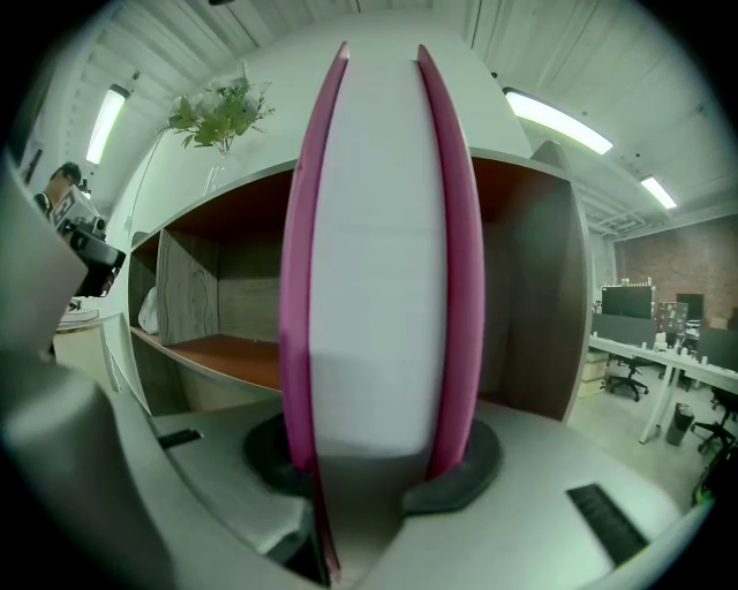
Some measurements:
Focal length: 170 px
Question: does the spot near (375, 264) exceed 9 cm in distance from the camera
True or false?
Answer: false

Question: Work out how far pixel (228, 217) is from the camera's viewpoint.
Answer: Roughly 20.2 cm from the viewpoint.

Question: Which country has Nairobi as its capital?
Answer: Kenya

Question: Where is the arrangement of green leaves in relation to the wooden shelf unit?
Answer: It is on top of the shelf unit.

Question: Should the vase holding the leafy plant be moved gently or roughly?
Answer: Gently

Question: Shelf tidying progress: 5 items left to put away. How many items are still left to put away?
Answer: 5 items

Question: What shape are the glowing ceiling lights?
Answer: They are long and rectangular.

